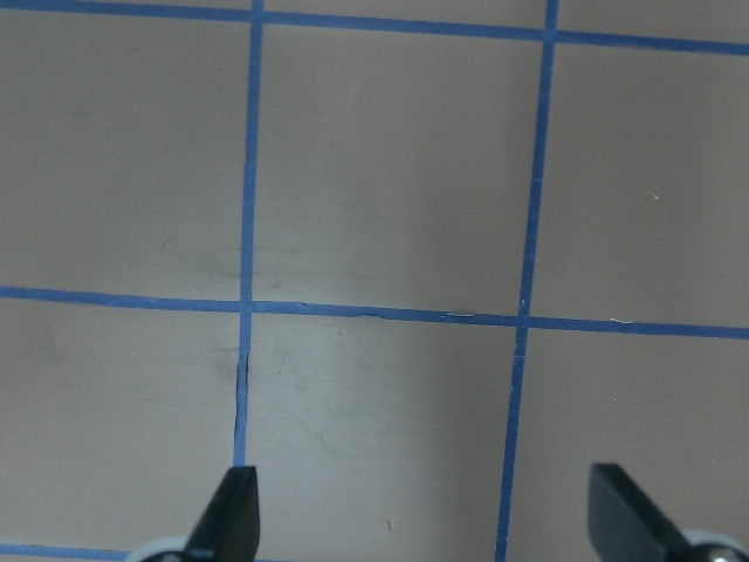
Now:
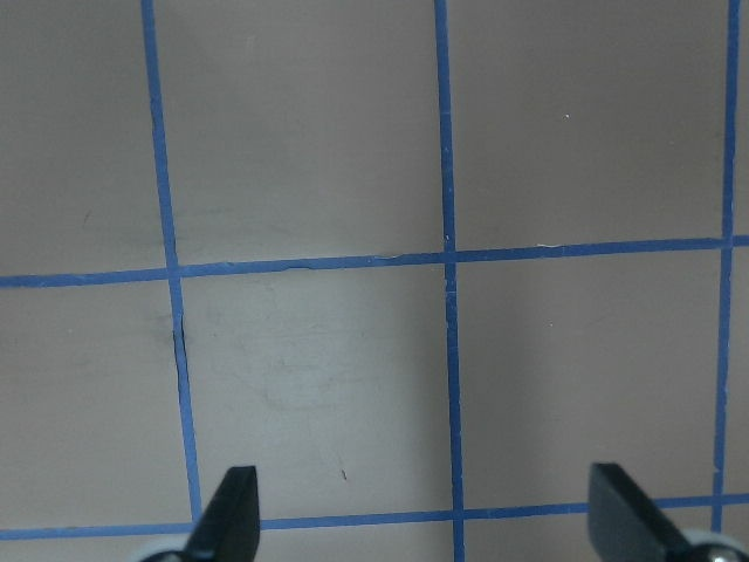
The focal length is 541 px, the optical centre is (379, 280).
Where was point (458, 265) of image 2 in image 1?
[530, 330]
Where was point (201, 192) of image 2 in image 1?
[285, 230]
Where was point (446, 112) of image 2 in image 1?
[537, 180]
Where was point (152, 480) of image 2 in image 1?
[196, 511]
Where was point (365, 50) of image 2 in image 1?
[466, 111]
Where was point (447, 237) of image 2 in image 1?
[523, 301]
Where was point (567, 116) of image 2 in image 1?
[654, 197]
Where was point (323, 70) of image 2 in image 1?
[421, 125]
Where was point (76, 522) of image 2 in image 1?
[112, 545]
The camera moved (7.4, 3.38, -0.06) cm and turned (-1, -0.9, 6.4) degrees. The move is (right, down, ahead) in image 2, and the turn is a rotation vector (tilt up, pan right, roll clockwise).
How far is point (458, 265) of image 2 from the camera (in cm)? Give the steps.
In image 1: (530, 330)
Lens distortion: small
With the camera's turn undone = (530, 330) rotated by (1, 0.9, -6.4) degrees = (543, 303)
Parallax in x = 543 - 458 = 85 px
Pixels from centre = 543 - 379 = 164 px
Depth = (focal length * move right - pixels from centre * move ahead) / parallax = (541 * 7.4 - 164 * (-0.06)) / 85 = (4003.4 - (-9.84)) / 85 = 4013.24 / 85 = 47.2 cm
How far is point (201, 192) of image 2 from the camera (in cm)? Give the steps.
In image 1: (285, 230)
Lens distortion: small
With the camera's turn undone = (285, 230) rotated by (1, 0.9, -6.4) degrees = (288, 231)
Parallax in x = 288 - 201 = 87 px
Pixels from centre = 288 - 379 = -91 px
Depth = (focal length * move right - pixels from centre * move ahead) / parallax = (541 * 7.4 - (-91) * (-0.06)) / 87 = (4003.4 - 5.46) / 87 = 3997.94 / 87 = 46.0 cm
